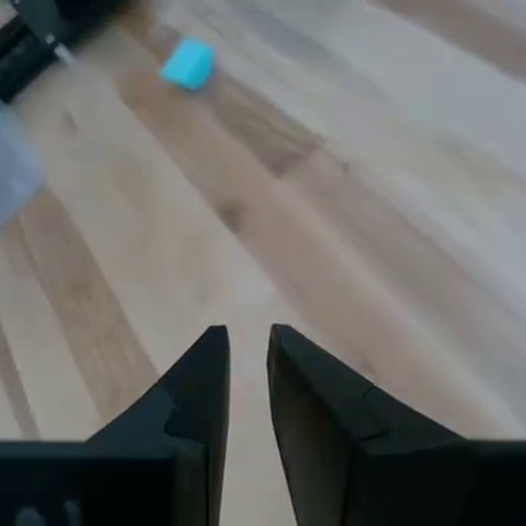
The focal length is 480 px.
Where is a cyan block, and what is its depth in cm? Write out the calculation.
Location: (187, 63)
Opposite edges: (171, 54), (211, 75)
Size in the image = √((211 - 171)² + (75 - 54)²) = 45 px
Physical size ≈ 3.5 cm
Depth = focal length · physical size / size in the image = 480 · 3.5 / 45 = 37.3 cm
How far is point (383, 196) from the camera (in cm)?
26.6
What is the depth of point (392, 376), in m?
0.230
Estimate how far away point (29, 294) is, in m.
0.356
